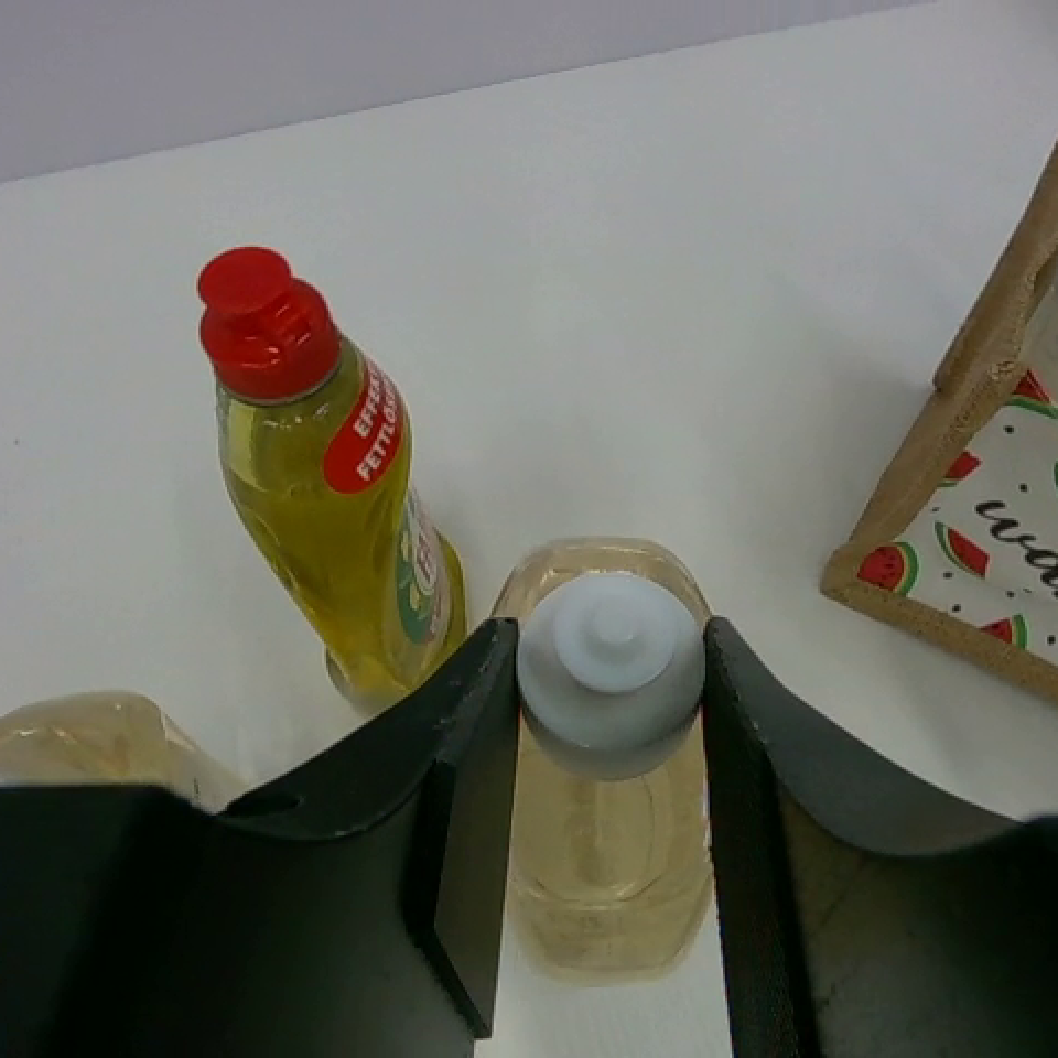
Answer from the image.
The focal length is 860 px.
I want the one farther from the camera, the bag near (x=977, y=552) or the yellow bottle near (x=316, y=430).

The bag

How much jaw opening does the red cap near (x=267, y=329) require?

29 mm

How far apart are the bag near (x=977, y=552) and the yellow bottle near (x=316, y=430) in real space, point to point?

229 mm

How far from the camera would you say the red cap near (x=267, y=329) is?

192 mm

